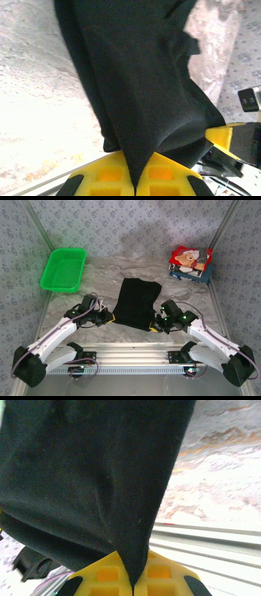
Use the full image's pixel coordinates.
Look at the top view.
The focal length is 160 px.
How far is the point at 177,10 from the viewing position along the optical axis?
0.270 metres

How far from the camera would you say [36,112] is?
162 mm

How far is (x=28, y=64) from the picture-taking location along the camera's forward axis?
146 mm

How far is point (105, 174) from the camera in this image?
0.072 m

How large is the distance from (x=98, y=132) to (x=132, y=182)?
176 millimetres

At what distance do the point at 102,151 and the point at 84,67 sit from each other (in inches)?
5.62

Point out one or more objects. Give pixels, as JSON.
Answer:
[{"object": "black cloth", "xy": [138, 81]}]

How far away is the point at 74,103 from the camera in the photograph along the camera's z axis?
0.191m

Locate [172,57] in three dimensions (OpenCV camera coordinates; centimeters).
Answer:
(6.6, -6.7, 26.5)

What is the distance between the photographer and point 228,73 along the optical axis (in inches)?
25.93

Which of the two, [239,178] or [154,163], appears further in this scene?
[239,178]

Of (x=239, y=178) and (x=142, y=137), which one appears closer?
(x=142, y=137)

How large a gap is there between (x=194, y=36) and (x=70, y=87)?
30.1 cm

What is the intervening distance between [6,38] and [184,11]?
275 millimetres

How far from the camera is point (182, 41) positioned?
0.297m

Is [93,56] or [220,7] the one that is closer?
[93,56]

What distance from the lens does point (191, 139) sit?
0.229m

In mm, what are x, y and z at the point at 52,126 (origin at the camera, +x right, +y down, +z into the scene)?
(-90, 32, 179)
